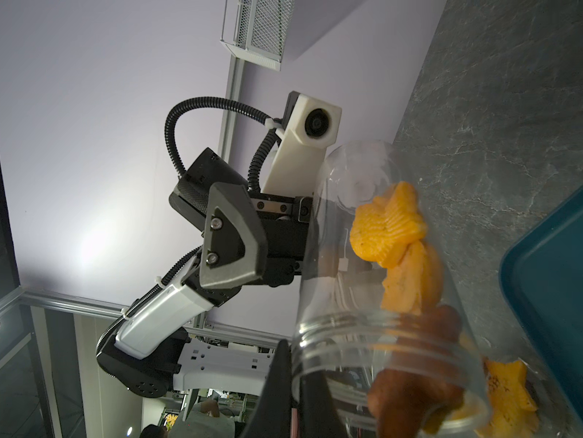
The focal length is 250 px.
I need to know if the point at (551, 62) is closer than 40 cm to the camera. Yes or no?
Yes
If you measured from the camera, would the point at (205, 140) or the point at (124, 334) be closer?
Should be the point at (124, 334).
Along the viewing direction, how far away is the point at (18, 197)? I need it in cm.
About 63.0 cm from the camera.
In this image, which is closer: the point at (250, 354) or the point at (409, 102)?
I'd say the point at (250, 354).
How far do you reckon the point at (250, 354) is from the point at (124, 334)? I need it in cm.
The distance is about 19.7 cm.
